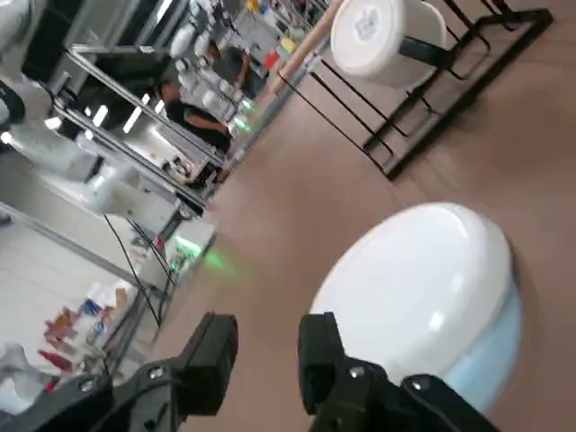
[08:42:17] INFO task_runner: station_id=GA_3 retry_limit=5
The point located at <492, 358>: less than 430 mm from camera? Yep.
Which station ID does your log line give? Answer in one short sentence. The station ID in the log line is GA_3.
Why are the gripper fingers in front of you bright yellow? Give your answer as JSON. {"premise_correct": false, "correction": "The gripper fingers are black, not bright yellow."}
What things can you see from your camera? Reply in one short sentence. I can see black gripper fingers, a round white plate-like object with a pale blue side, a white cylinder, a black wire rack, metal rails, white robot arms and people in the background.
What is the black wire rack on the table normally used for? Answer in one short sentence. A wire rack like that is normally used to hold or organize items such as dishes.
